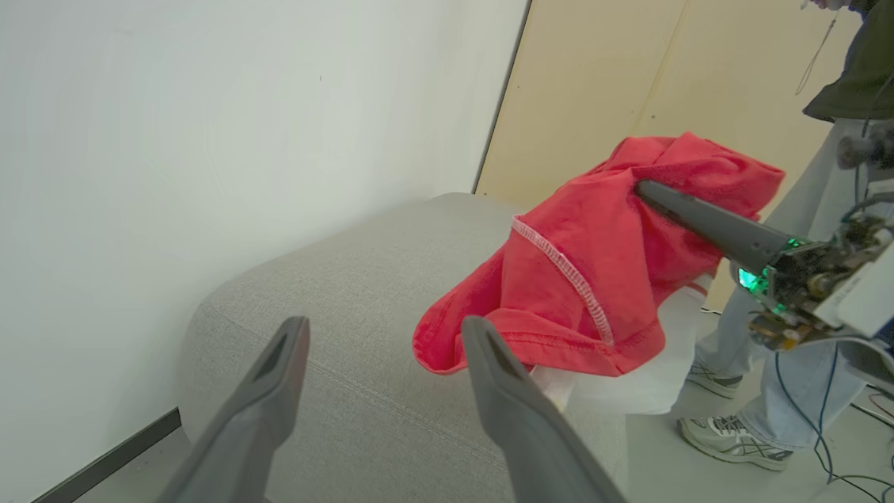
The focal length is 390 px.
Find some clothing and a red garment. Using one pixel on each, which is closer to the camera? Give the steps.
Clothing: pixel (771, 416), depth ≈ 79.9 cm
Red garment: pixel (592, 261), depth ≈ 20.4 cm
Comparison: 20.4 < 79.9
Closer to the camera: red garment
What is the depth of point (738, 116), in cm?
126.3
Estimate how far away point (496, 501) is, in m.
0.344
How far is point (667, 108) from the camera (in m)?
1.327
